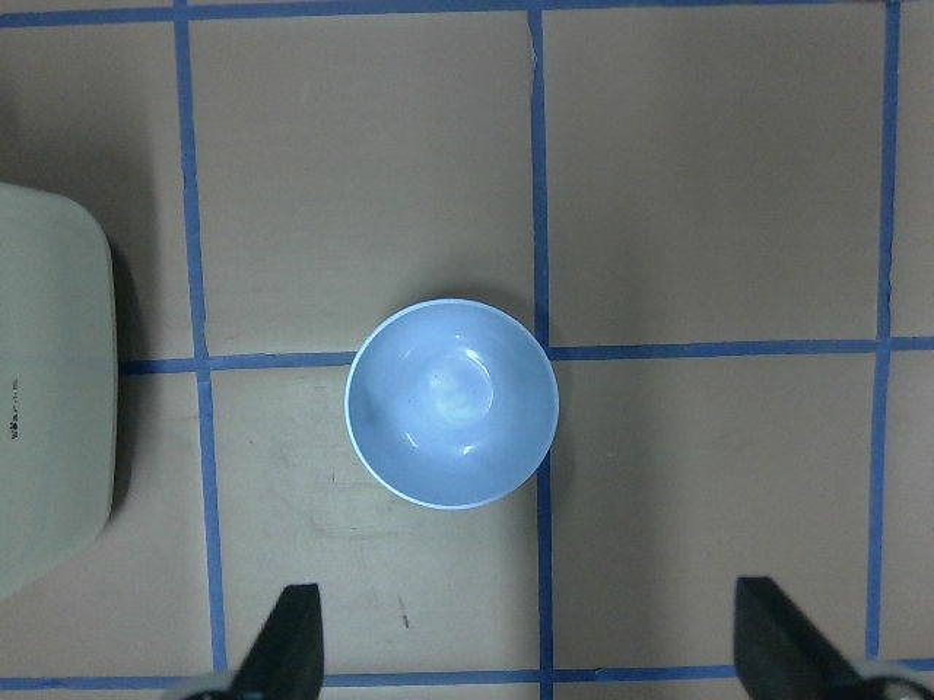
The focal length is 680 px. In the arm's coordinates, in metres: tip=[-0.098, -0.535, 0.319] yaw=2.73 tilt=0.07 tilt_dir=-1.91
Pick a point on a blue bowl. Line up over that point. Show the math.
Blue bowl: at (453, 387)
Where the gripper would land: (495, 416)
Gap right in the image ≈ -0.028 m
Gap up in the image ≈ 0.020 m
Image right, in the arm's axes = (cos(yaw), sin(yaw)) = (cos(2.73), sin(2.73)) = (-0.916, 0.400)
Image up, in the arm's axes = (-sin(yaw), cos(yaw)) = (-0.400, -0.916)
Move = gap right × image right + gap up × image up = -0.028 × (-0.916, 0.400) + 0.020 × (-0.400, -0.916) = (0.018, -0.030) m
New position = tip + move = (-0.098, -0.535) + (0.018, -0.030) = (-0.080, -0.565) m
Distance to move = √(0.018² + (-0.030)²) = 0.035 m
Already lined up (within 0.02 m)? 0.035 ≥ 0.02, so no
